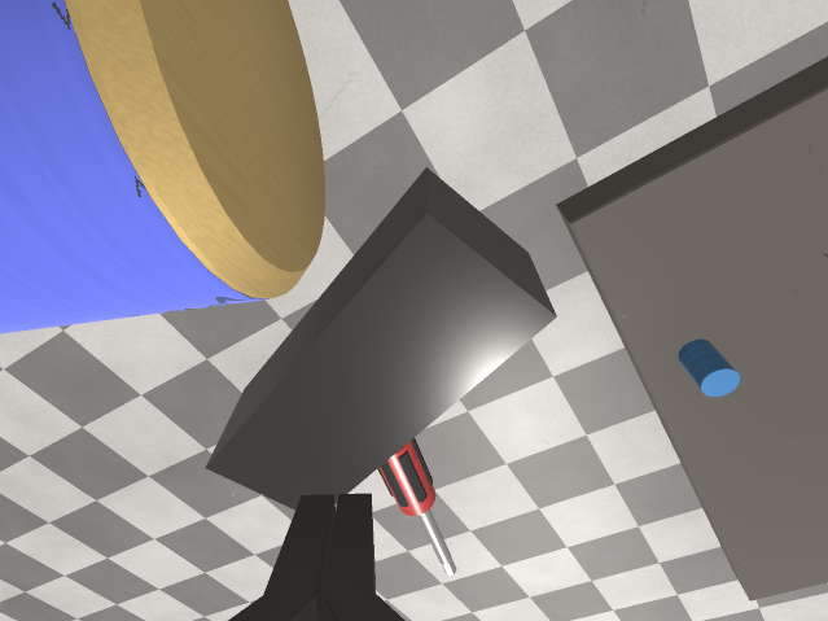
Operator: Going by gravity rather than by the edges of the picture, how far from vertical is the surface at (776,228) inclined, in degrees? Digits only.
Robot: 90
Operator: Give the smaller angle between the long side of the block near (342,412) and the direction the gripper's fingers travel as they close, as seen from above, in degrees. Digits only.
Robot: 51
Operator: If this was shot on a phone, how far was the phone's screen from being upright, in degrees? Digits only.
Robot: 58
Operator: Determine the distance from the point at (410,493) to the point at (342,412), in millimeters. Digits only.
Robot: 64
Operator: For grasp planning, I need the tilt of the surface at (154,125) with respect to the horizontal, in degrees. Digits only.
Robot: 45
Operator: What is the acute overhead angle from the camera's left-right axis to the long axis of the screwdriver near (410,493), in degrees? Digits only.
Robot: 73
